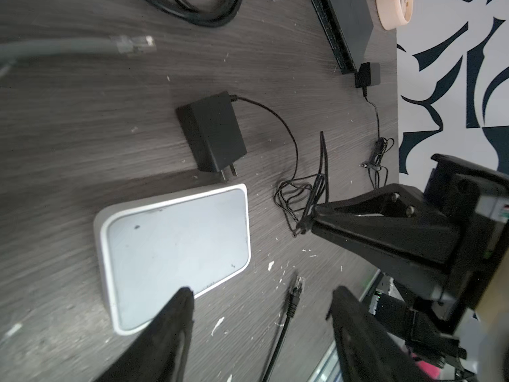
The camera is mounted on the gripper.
To center the black adapter at x=209, y=124 on the tool axis, the gripper moves 3.4 centimetres to the left and 4.6 centimetres up.
Along the gripper's pointing direction, the black adapter at x=209, y=124 lies ahead of the fingertips by 9.5 centimetres.
